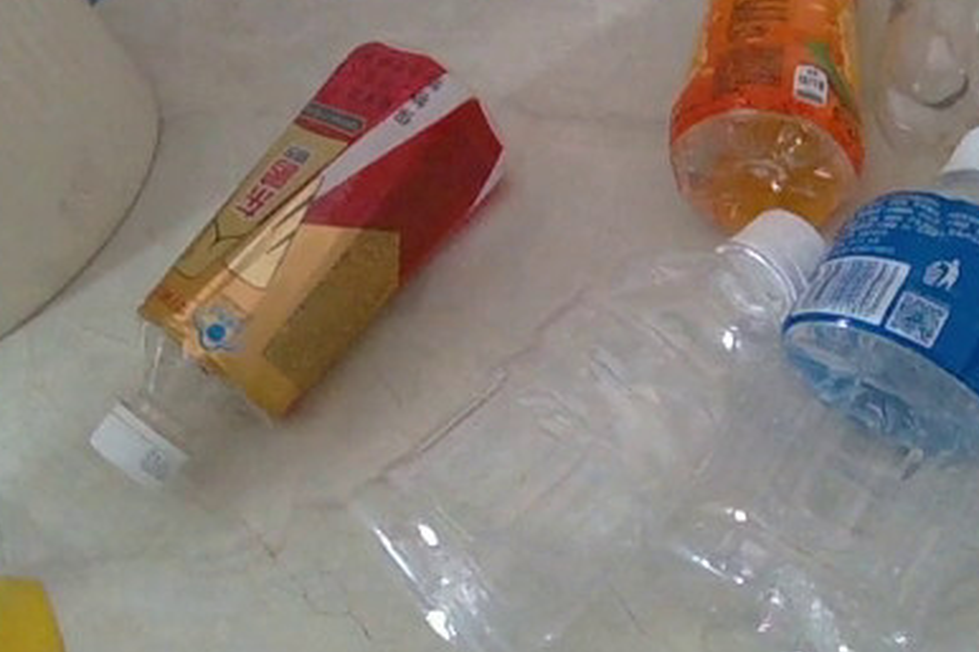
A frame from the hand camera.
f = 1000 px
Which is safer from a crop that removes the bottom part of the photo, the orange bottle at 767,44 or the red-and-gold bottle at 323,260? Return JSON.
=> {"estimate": "the orange bottle"}
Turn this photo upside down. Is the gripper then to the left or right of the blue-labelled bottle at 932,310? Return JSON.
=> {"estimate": "right"}
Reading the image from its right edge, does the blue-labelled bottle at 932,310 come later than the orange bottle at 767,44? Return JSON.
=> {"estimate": "no"}
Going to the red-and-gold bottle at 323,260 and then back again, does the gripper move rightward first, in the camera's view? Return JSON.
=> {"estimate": "no"}
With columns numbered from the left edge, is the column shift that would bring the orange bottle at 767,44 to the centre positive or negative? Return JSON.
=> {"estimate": "negative"}
